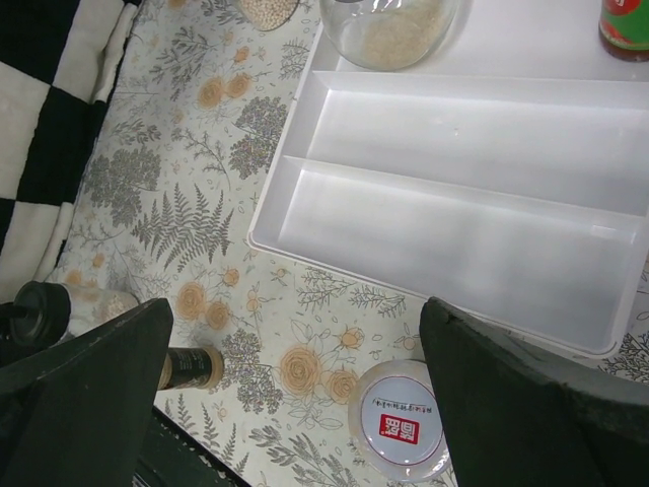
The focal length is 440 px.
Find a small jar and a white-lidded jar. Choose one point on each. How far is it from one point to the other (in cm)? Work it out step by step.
Small jar: pixel (385, 32), depth ≈ 32.6 cm
White-lidded jar: pixel (394, 420), depth ≈ 22.9 cm
Difference across the image ≈ 25.2 cm
Depth difference = 32.6 - 22.9 = 9.7 cm
Straight-line distance = √(difference across the image² + depth difference²) = √(25.2² + 9.7²) = 27.0 cm
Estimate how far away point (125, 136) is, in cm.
57.3
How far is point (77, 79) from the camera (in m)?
0.568
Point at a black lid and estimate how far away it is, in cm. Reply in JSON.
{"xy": [40, 329], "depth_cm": 39.8}
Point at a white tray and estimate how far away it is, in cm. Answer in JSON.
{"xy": [470, 172], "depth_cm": 32.9}
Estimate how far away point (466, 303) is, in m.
0.312
